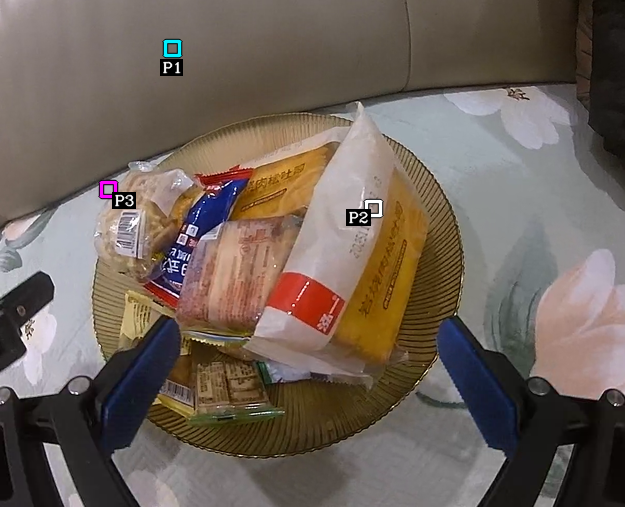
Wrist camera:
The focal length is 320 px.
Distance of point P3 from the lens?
~34.1 centimetres

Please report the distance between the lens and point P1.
~23.7 centimetres

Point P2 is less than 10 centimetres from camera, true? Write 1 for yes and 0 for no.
0

